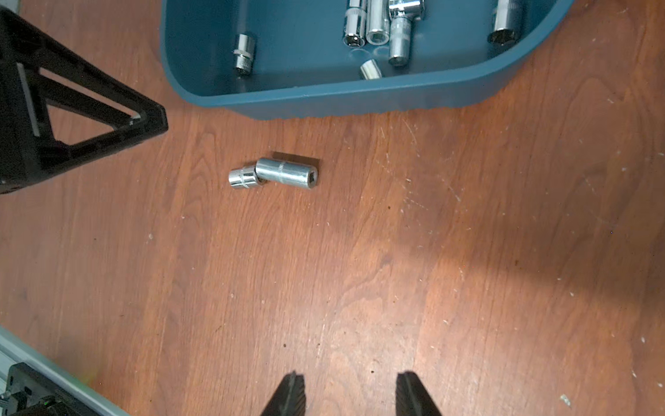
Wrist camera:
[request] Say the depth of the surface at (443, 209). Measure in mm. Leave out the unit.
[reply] 194
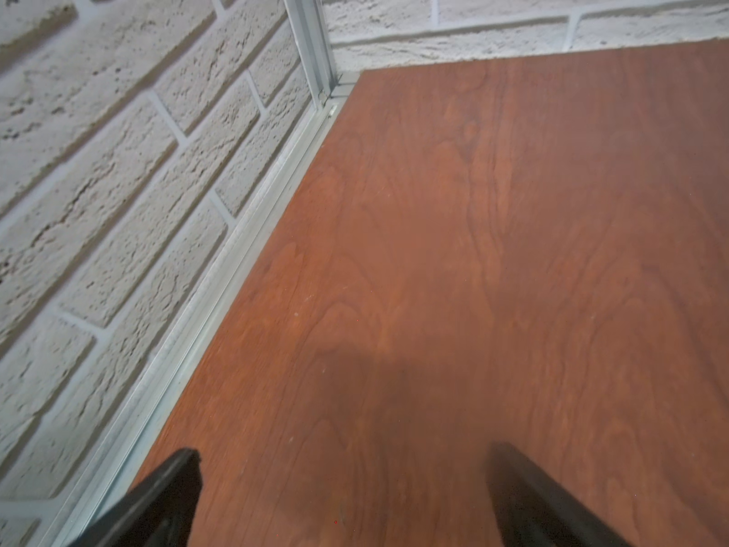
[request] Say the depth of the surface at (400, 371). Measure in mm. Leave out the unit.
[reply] 190
